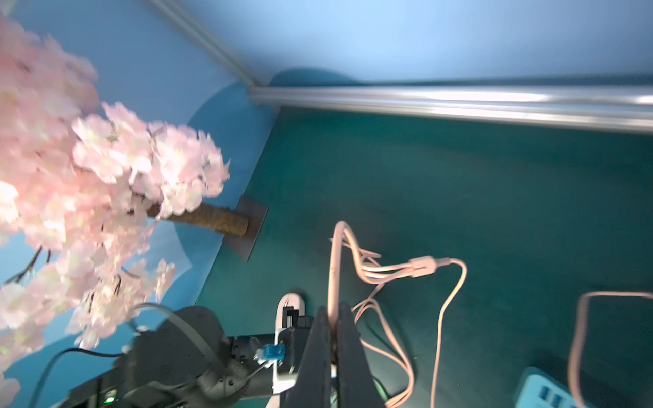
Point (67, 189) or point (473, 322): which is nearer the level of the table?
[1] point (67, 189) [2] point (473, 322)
[2] point (473, 322)
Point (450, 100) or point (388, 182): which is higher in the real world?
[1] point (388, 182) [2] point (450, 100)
[2] point (450, 100)
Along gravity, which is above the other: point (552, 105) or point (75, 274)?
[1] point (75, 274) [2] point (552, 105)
[1] point (75, 274)
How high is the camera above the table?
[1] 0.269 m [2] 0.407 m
[2] 0.407 m
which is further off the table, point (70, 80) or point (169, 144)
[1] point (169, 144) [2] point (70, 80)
[2] point (70, 80)
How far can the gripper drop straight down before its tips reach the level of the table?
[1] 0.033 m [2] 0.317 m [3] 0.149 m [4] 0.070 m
[2] 0.317 m
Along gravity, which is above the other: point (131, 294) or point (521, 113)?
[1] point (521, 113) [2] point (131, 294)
[2] point (131, 294)
